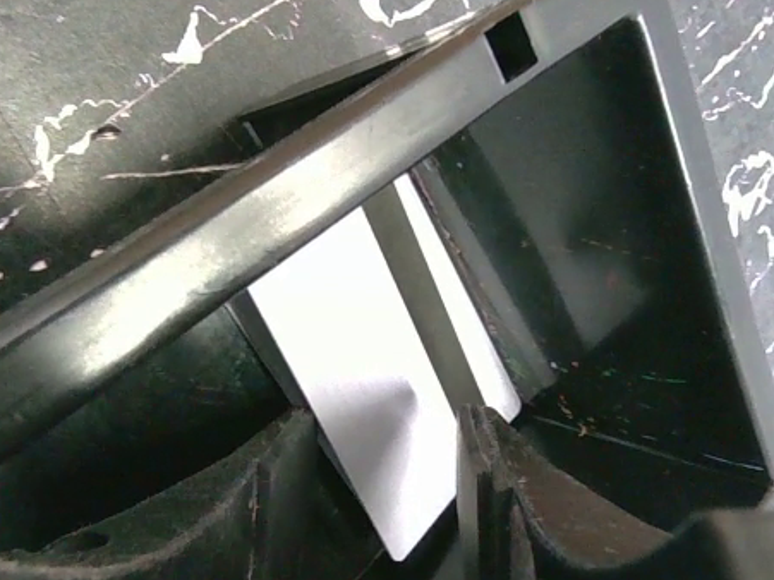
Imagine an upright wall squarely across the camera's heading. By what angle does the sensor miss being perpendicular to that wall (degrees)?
33 degrees

